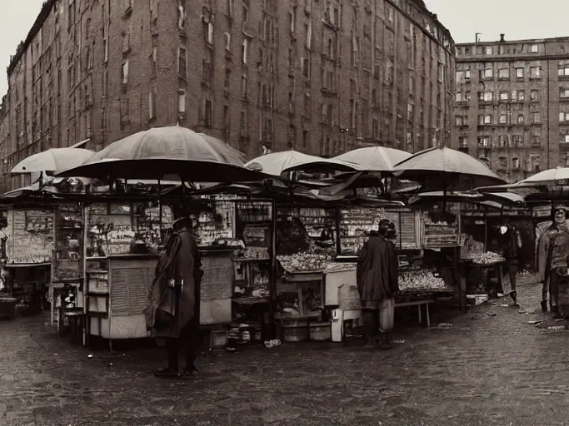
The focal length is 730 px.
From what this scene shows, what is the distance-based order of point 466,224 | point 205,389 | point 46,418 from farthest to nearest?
point 466,224 → point 205,389 → point 46,418

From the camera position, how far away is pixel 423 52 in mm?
71027

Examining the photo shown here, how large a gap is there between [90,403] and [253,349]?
3.71 meters

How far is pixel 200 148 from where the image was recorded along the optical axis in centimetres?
1047

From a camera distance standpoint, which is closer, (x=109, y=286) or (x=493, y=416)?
(x=493, y=416)

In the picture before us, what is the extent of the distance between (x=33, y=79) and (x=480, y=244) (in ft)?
156

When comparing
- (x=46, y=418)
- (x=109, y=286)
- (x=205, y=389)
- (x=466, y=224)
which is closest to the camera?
(x=46, y=418)

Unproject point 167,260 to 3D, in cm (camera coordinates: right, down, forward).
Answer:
(-138, 55, 861)

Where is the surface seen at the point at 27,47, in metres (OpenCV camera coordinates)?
(-21.93, -14.09, 62.20)

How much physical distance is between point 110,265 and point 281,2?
37.2 meters

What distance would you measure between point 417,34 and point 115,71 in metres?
39.8

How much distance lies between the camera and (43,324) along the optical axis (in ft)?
44.1

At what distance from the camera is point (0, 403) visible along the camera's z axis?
23.8 feet

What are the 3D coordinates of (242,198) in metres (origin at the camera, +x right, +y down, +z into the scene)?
(-0.71, -0.24, 12.20)

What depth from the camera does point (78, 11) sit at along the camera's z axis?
43.2 meters

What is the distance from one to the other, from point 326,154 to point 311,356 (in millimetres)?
40690

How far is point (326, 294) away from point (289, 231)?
1334 mm

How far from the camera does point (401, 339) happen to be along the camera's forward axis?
11725mm

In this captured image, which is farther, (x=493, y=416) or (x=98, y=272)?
(x=98, y=272)

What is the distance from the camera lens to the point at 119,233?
10761 mm

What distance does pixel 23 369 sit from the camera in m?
9.08

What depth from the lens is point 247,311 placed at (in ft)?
37.3

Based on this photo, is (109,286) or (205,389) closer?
(205,389)
